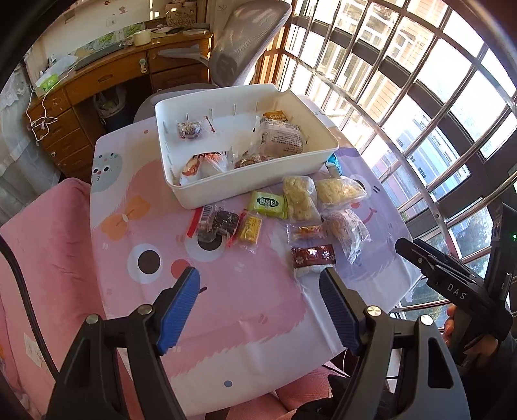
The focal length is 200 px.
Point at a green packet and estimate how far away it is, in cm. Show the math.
Pixel: (267, 204)
Opposite edges: (250, 200), (287, 208)
Size in the image = √((287 - 250)² + (208 - 200)²) = 38 px
Real size ≈ 6.7 cm
Depth = focal length · real size / size in the image = 200 · 6.7 / 38 = 35.3 cm
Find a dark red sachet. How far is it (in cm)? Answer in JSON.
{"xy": [312, 256], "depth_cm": 31.6}
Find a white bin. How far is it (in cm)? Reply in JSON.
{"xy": [180, 193], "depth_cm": 27.2}
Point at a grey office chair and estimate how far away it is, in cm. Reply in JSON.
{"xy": [239, 48], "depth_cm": 54.7}
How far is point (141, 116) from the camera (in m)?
0.69
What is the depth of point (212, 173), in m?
0.31
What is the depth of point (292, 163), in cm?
32.4
